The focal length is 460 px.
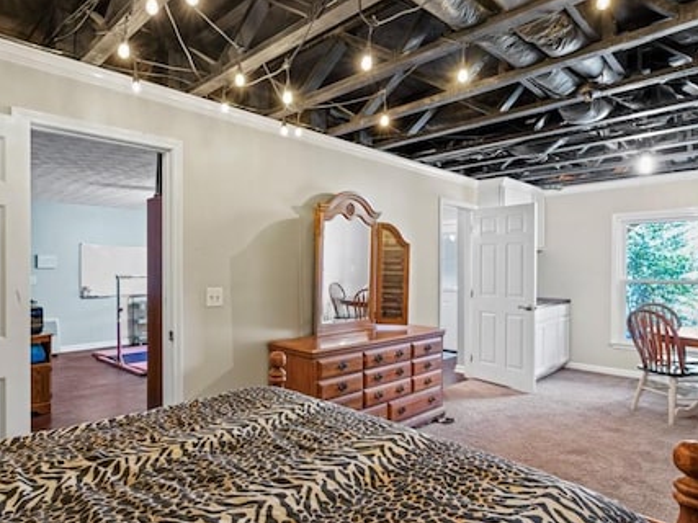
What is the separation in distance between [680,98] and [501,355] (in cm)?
283

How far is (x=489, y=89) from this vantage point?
296 centimetres

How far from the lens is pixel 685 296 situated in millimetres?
5645

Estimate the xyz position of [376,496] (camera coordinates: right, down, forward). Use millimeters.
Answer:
(63, 563, 1094)

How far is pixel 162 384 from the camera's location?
2.83 metres

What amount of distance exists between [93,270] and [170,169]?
536 centimetres

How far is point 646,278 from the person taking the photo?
5.85m

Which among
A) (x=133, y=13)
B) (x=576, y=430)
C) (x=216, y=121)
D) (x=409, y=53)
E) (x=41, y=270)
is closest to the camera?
(x=133, y=13)

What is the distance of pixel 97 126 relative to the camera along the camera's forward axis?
7.90 feet

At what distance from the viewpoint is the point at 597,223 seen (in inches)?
241

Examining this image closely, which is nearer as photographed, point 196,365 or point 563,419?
point 196,365

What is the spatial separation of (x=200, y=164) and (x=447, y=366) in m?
4.34

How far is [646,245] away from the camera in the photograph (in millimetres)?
5886

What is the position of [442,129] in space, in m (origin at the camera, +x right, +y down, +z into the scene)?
(0.72, -1.04, 3.80)

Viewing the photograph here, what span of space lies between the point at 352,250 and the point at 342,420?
7.87 ft

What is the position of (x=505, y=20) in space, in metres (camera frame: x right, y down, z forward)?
(0.67, -1.05, 2.15)

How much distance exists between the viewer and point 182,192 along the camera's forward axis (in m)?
2.77

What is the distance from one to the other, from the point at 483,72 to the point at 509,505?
2714 mm

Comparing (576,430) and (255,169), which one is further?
(576,430)

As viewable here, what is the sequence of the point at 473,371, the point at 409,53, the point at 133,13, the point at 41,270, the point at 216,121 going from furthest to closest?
the point at 41,270
the point at 473,371
the point at 216,121
the point at 409,53
the point at 133,13

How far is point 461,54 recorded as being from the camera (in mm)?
2885

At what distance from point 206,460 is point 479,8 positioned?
214 cm

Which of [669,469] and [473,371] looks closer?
[669,469]
